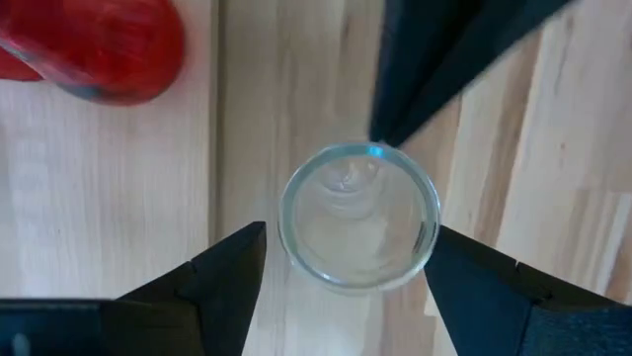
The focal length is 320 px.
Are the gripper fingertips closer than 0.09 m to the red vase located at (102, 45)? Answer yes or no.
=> no
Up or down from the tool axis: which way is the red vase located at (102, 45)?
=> up
